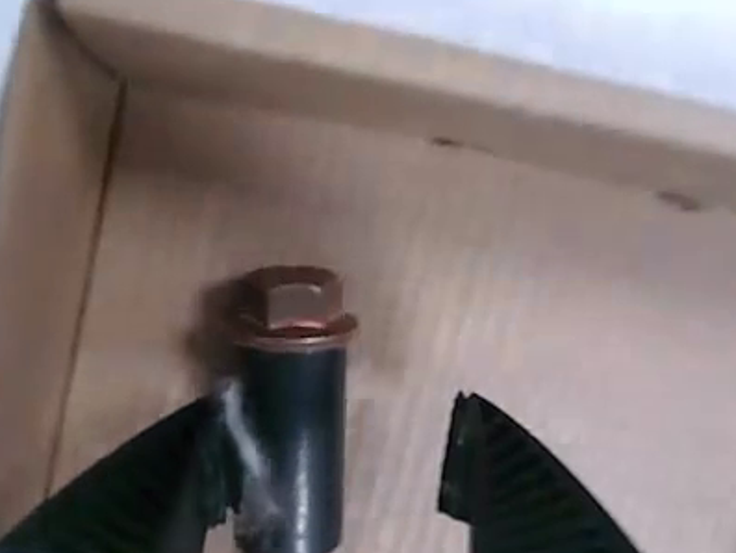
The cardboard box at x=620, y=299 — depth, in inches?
5.9 in
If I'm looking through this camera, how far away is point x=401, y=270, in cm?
14.4 cm
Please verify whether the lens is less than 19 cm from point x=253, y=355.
yes
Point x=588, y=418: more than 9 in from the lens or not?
no
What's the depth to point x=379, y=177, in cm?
14.0 cm
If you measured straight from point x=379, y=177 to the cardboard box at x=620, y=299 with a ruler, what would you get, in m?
0.048 m
